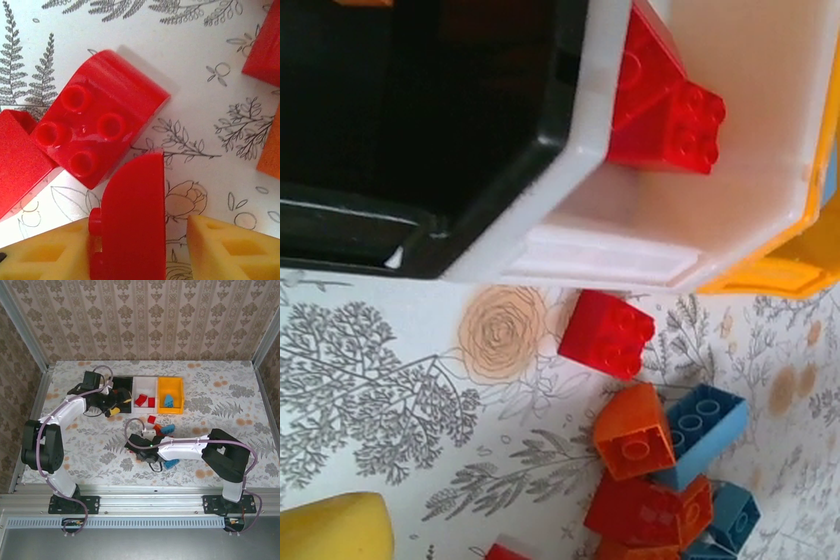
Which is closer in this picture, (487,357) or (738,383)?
(487,357)

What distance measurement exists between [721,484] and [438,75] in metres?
0.313

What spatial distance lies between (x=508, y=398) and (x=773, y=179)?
13.7 cm

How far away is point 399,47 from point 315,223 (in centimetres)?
6.9

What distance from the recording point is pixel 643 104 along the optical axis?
0.662 feet

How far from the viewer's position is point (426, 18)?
0.167 metres

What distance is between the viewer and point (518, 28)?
0.451 ft

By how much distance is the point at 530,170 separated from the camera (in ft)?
0.453

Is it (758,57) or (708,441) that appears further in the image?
(708,441)

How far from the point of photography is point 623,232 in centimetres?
20.1

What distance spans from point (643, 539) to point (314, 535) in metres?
0.236

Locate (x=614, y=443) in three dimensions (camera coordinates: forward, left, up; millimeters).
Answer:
(270, -26, -78)

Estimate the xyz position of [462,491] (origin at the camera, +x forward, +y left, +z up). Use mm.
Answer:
(229, 38, -84)

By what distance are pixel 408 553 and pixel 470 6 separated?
188 millimetres

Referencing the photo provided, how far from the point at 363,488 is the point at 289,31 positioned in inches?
5.61

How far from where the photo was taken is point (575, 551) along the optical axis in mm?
281

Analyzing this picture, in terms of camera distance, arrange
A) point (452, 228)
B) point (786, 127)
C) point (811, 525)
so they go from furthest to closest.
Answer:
1. point (811, 525)
2. point (786, 127)
3. point (452, 228)

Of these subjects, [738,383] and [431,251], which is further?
[738,383]

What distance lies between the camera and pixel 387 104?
0.593 feet

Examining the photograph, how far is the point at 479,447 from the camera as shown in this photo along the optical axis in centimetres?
23.1

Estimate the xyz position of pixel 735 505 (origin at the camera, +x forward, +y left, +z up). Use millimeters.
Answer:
(345, -111, -143)

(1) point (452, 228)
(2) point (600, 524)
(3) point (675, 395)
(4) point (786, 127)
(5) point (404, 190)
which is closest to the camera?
(1) point (452, 228)

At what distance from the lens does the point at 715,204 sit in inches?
9.11
